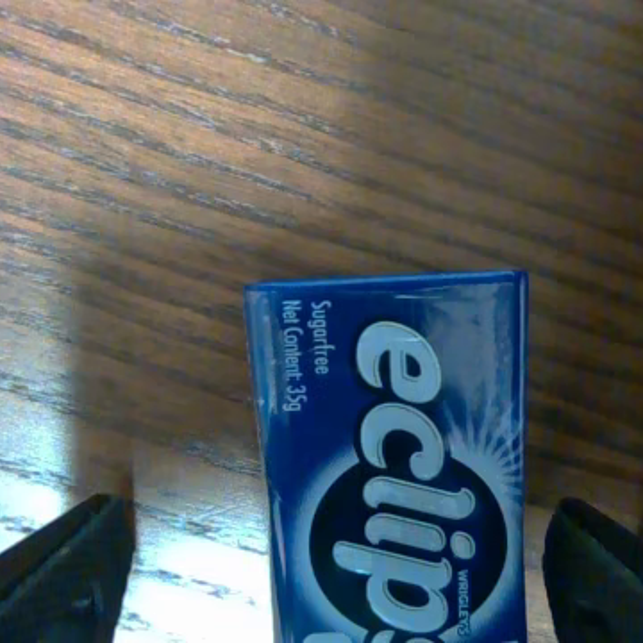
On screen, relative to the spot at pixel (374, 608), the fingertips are higher.
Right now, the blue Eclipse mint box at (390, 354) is 3.6 centimetres from the gripper tips.
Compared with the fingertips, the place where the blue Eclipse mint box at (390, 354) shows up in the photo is higher.
